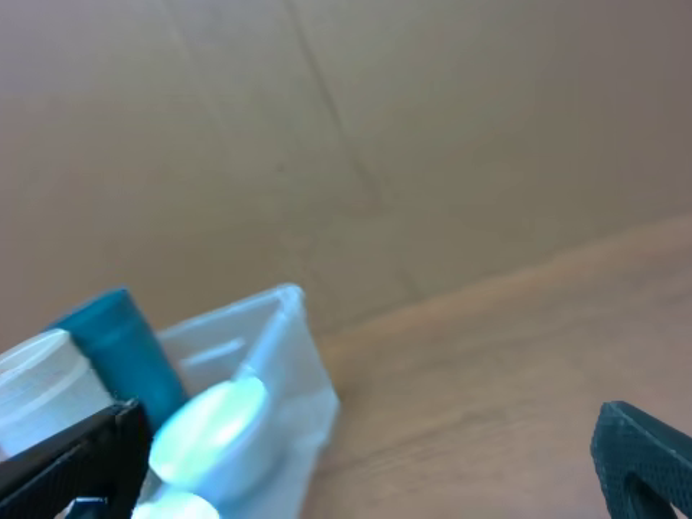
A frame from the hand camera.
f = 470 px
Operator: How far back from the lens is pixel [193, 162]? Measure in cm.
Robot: Estimated at 63.5 cm.
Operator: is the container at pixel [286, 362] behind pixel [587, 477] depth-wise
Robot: Yes.
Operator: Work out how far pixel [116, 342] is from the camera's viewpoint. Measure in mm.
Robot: The depth is 484 mm.
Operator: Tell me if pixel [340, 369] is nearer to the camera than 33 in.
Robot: Yes.
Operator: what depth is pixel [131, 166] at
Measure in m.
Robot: About 0.653 m.
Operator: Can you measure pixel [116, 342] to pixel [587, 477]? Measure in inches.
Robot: That's roughly 17.2 in.
